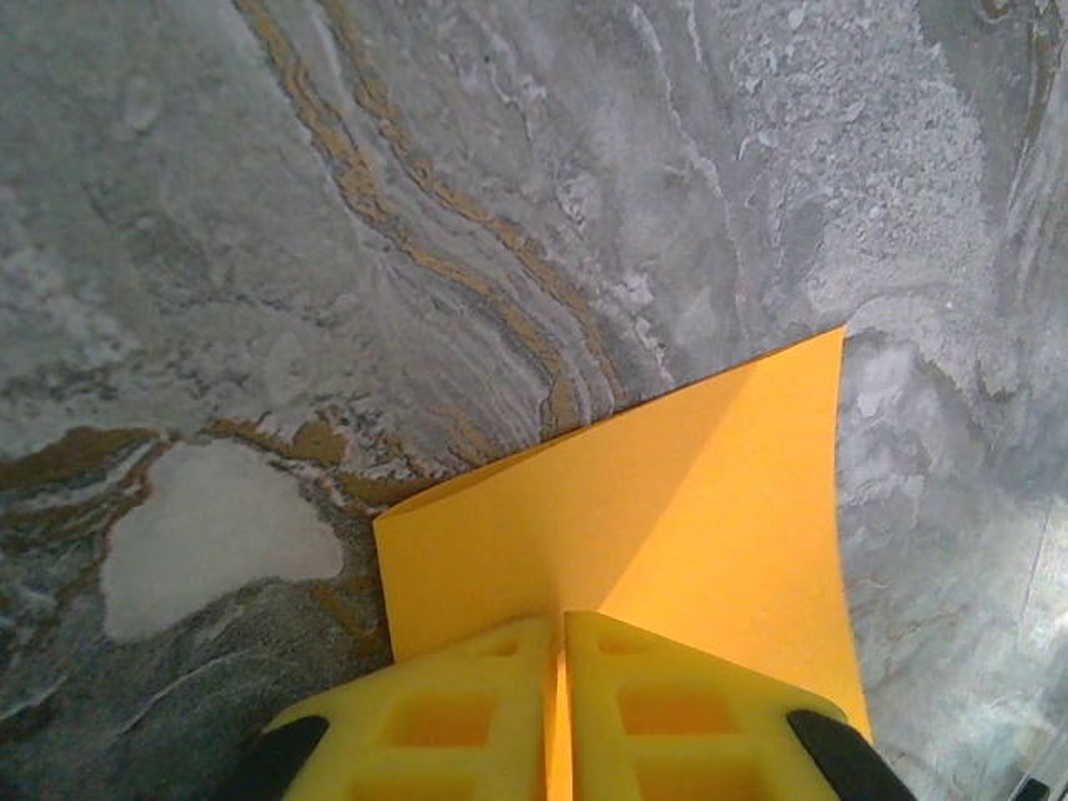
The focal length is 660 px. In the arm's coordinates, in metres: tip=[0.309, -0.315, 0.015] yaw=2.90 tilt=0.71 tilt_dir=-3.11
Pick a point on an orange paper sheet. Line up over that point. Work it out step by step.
Orange paper sheet: pixel (676, 518)
Spot straight below the gripper: (548, 645)
Offset right in the image ≈ 0.025 m
Offset up in the image ≈ 0.012 m
Image right, in the arm's axes = (cos(yaw), sin(yaw)) = (cos(2.90), sin(2.90)) = (-0.971, 0.239)
Image up, in the arm's axes = (-sin(yaw), cos(yaw)) = (-0.239, -0.971)
Move = offset right · image right + offset up · image up = 0.025 · (-0.971, 0.239) + 0.012 · (-0.239, -0.971) = (-0.027, -0.006) m
Goal = tip + move = (0.309, -0.315) + (-0.027, -0.006) = (0.282, -0.321) m
Length of the move = √((-0.027)² + (-0.006)²) = 0.028 m
Lined up to begin with (within 0.02 m)? 0.028 ≥ 0.02, so no
